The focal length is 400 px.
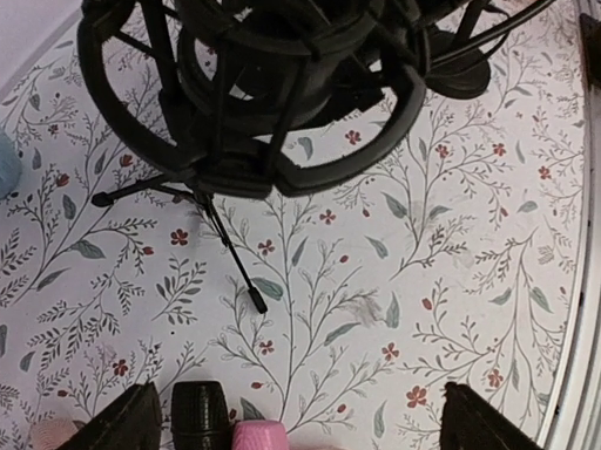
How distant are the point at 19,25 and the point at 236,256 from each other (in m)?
0.442

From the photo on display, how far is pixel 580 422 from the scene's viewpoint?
296 millimetres

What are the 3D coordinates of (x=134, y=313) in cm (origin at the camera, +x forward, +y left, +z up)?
(32.3, 14.4, -7.8)

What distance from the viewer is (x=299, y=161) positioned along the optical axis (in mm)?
386

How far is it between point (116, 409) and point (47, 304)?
1.020 ft

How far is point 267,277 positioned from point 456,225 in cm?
18.6

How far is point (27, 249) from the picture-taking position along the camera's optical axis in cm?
33.6

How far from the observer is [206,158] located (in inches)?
5.25

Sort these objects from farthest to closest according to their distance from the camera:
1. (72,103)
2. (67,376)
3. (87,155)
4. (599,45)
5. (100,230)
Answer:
(599,45), (72,103), (87,155), (100,230), (67,376)

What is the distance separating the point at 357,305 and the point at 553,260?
0.217 metres

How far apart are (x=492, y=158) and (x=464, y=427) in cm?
38.2

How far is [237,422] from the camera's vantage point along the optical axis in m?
0.295

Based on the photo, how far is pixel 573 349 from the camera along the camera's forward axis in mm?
324

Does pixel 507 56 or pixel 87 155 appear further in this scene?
pixel 507 56

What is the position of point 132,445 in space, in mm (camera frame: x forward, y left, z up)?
(78, 39, -52)

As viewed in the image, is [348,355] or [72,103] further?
[72,103]

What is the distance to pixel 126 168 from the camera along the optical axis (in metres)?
0.374

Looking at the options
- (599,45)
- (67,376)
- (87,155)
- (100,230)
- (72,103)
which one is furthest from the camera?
(599,45)

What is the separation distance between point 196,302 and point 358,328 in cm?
13.9

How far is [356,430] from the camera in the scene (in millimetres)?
296

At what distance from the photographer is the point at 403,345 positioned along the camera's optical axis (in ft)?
1.065

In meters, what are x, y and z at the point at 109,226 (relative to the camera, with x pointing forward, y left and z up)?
(0.350, 0.180, -0.003)
